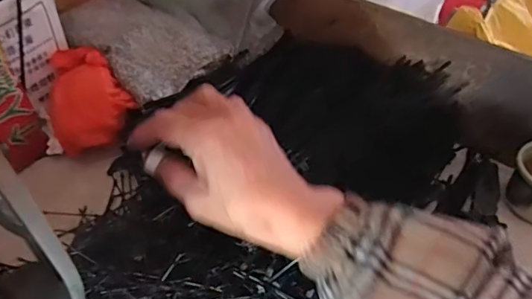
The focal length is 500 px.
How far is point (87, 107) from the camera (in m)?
0.475
